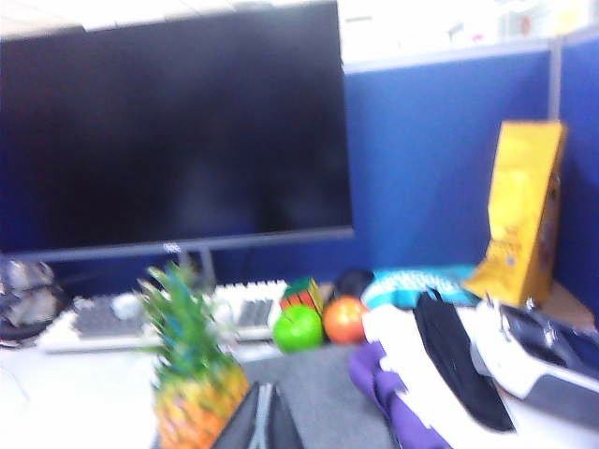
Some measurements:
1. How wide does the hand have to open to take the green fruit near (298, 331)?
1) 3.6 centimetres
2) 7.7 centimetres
2
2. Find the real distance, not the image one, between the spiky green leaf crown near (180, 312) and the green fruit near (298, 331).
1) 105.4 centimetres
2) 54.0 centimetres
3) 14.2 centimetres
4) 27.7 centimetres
4
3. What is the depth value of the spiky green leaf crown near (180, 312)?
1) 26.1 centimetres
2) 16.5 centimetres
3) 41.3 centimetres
3
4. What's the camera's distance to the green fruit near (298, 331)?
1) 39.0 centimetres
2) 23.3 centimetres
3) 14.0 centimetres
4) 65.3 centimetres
4
